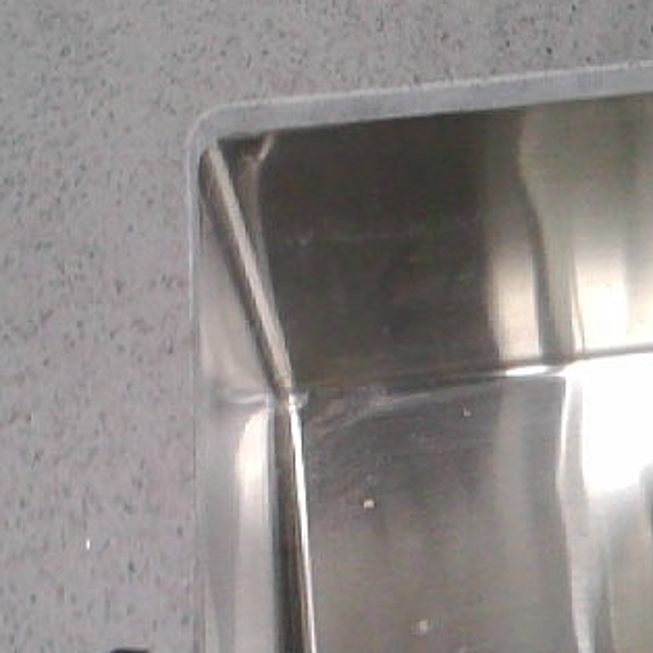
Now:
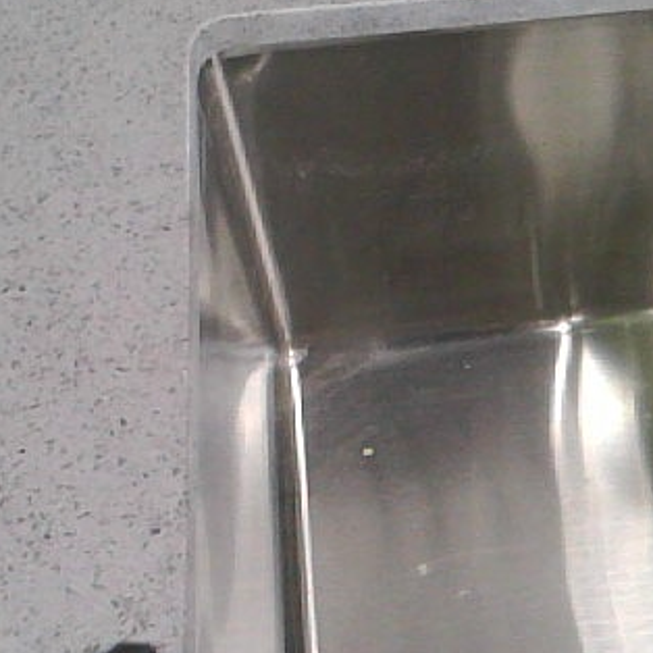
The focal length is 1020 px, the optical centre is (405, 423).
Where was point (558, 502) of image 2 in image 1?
[557, 556]
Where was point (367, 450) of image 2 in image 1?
[368, 501]
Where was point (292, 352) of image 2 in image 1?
[292, 399]
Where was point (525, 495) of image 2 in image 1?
[525, 549]
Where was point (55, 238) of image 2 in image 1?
[57, 358]
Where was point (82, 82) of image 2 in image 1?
[81, 180]
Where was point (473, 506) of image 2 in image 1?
[473, 560]
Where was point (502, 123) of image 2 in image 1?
[503, 195]
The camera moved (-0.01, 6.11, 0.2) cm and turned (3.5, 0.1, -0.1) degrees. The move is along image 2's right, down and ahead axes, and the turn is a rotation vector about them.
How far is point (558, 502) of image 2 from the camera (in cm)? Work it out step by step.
In image 1: (557, 556)
Lens distortion: small
Without the rotation = (557, 556) rotated by (-3.5, -0.1, 0.1) degrees = (556, 620)
Shift in y = 620 - 502 = 118 px
Pixels from centre = 620 - 423 = 197 px
Depth = (focal length · move down - pixels from centre · move ahead) / shift = (1020 · 6.11 - 197 · 0.2) / 118 = (6232.2 - 39.4) / 118 = 6192.8 / 118 = 52.5 cm
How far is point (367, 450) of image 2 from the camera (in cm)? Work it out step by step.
In image 1: (368, 501)
Lens distortion: small
Without the rotation = (368, 501) rotated by (-3.5, -0.1, 0.1) degrees = (366, 564)
Shift in y = 564 - 450 = 114 px
Pixels from centre = 564 - 423 = 141 px
Depth = (focal length · move down - pixels from centre · move ahead) / shift = (1020 · 6.11 - 141 · 0.2) / 114 = (6232.2 - 28.2) / 114 = 6204 / 114 = 54.4 cm
